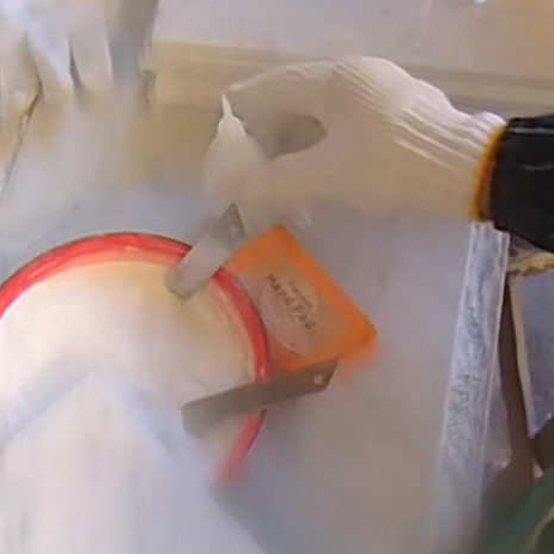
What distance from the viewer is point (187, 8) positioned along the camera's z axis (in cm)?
53.0

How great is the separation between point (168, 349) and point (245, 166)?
110 mm

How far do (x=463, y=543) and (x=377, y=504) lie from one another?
5.3cm

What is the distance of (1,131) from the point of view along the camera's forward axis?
566 millimetres

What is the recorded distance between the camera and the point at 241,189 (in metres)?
0.463

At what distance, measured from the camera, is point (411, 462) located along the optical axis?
0.447 meters

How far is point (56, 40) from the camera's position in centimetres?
57.1

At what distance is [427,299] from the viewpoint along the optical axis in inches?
19.22

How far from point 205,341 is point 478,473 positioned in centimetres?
17.2

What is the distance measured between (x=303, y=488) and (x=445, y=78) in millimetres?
259

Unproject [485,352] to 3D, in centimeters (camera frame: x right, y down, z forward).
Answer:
(12.7, 4.8, 48.5)

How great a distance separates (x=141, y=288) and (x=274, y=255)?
7.9cm

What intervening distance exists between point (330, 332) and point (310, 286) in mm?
29

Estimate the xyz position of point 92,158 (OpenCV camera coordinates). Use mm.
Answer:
(-120, -74, 542)

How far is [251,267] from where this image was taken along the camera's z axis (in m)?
0.468

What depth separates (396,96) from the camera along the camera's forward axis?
422mm

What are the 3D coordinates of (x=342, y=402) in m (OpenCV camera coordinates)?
(0.038, 0.074, 0.455)

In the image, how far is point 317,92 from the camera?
0.444 metres
